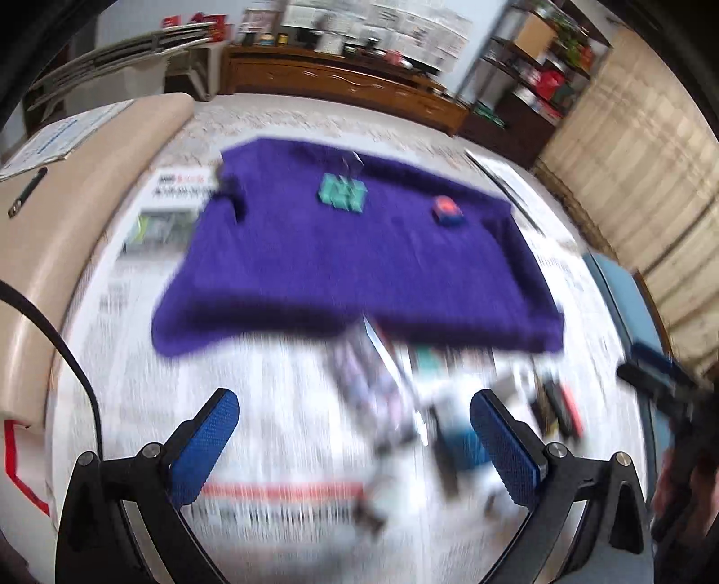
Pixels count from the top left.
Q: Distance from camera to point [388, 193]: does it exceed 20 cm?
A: yes
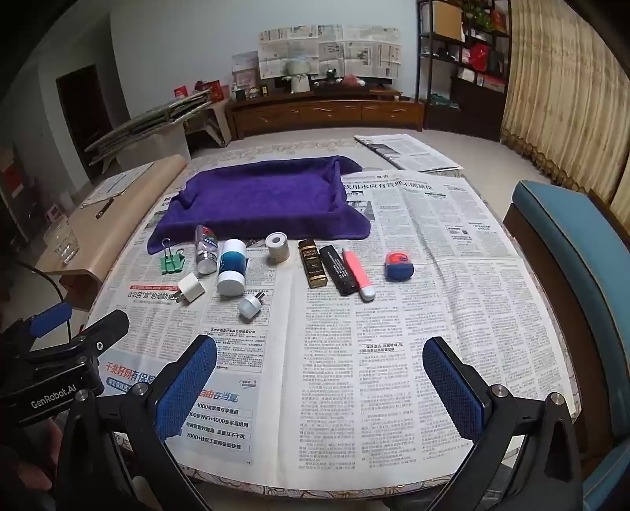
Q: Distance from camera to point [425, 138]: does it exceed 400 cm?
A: no
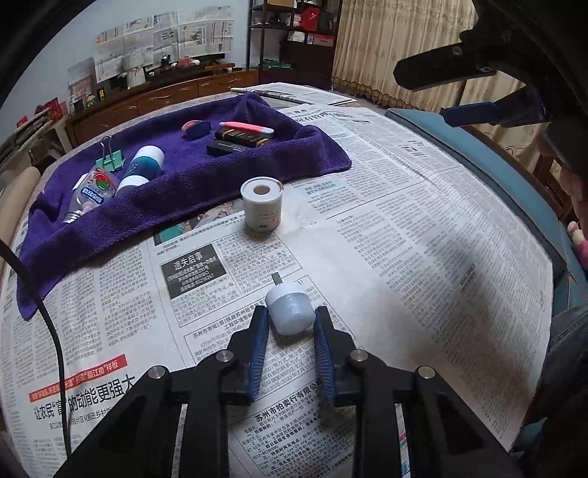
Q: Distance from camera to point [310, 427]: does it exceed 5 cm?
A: yes
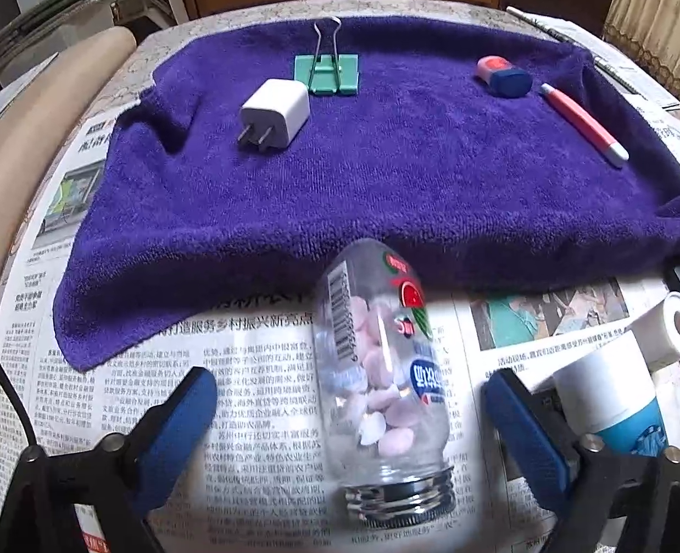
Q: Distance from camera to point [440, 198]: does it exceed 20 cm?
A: no
